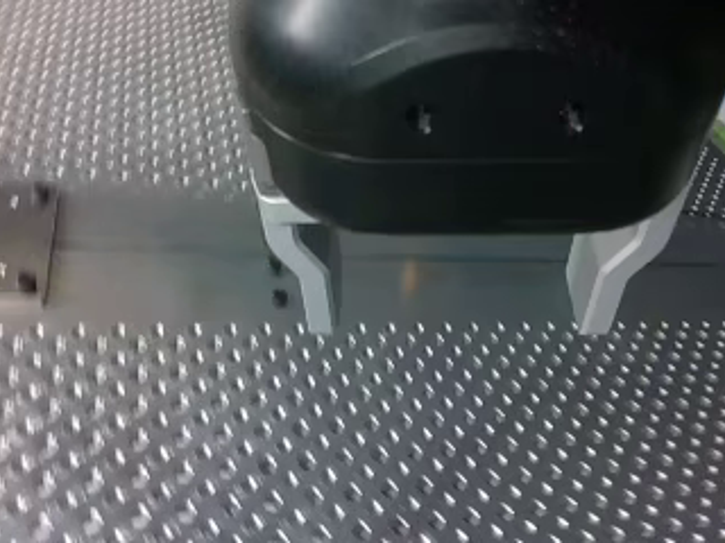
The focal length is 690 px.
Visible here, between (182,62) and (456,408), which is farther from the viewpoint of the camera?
(182,62)

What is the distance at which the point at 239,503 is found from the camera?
0.331 m

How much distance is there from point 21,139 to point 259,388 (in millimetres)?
259

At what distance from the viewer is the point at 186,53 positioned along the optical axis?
632mm

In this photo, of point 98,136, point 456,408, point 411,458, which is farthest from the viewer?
point 98,136

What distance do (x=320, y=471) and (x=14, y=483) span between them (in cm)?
13.9

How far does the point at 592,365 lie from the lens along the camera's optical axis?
0.457 m

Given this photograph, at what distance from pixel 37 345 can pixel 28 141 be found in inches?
7.22

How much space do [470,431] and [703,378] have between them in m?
0.197

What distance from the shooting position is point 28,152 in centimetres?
48.4

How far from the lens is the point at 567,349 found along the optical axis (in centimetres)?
46.3

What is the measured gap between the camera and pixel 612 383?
448 millimetres

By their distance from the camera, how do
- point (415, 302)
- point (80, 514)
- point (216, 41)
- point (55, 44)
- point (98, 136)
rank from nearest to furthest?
point (80, 514), point (415, 302), point (98, 136), point (55, 44), point (216, 41)

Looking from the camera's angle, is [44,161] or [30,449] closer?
[30,449]

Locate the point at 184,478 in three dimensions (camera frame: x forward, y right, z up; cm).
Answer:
(33.7, -8.6, -10.0)

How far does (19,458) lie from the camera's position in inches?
12.80

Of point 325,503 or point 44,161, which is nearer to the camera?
point 325,503

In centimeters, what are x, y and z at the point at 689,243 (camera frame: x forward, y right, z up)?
(60.3, 29.3, 2.6)

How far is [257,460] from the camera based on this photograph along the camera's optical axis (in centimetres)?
35.0

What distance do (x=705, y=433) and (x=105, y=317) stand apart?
377mm

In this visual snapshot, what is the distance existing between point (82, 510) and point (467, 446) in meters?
0.197

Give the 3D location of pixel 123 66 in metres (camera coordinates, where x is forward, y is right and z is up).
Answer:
(0.590, -0.197, 0.169)

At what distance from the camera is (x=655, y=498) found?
0.386 meters
